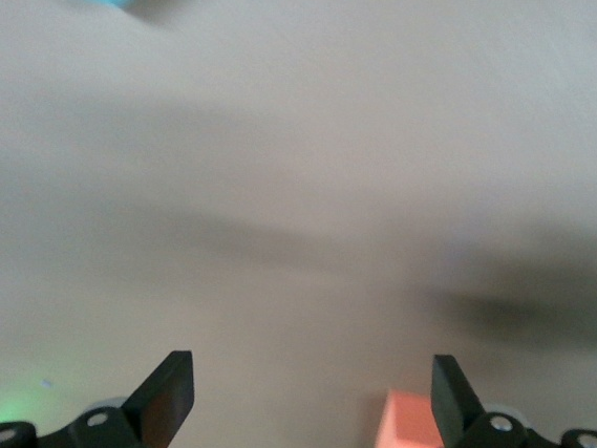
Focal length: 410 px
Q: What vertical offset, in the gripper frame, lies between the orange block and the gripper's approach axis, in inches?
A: 4.5 in down.
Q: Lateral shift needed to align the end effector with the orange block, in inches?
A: 2.5 in right.
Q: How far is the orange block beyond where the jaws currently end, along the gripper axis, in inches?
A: ~5.2 in.
